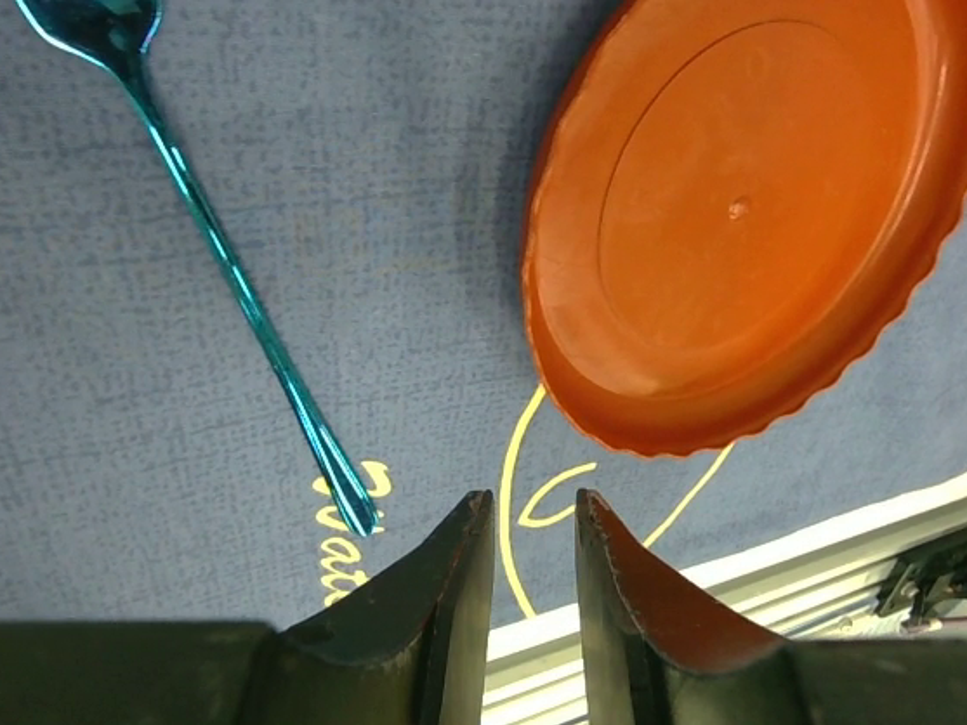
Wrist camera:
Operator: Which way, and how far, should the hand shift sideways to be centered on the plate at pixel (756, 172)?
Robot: Lining my fingers up with the plate at pixel (756, 172) takes a sideways move of 6.9 centimetres right.
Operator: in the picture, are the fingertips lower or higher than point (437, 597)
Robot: In the picture, the fingertips appear higher than point (437, 597).
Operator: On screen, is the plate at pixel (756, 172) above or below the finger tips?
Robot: The plate at pixel (756, 172) appears above the finger tips in the camera image.
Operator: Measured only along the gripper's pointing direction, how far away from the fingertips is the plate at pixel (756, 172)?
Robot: The forward distance from the fingertips along the gripper's pointing direction to the plate at pixel (756, 172) is 11.4 centimetres.
